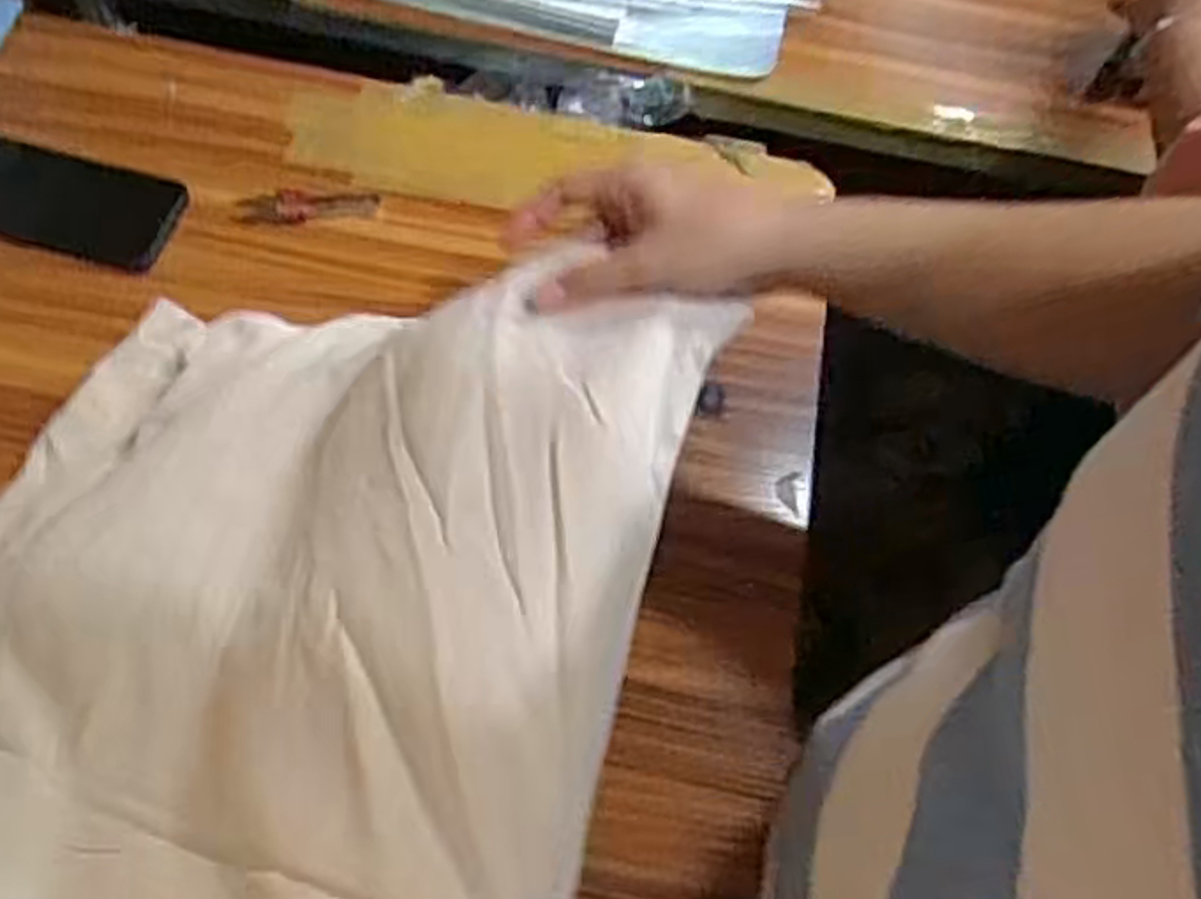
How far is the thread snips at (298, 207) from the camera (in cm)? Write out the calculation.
Endpoints: (234, 208), (378, 207)
Real size ≈ 10.4 cm
Size in pixels = √((378 - 234)² + (208 - 207)²) = 144 px
Focal length ≈ 1080 px
Distance from the camera = focal length · real size / size in pixels = 1080 · 10.4 / 144 = 78.0 cm
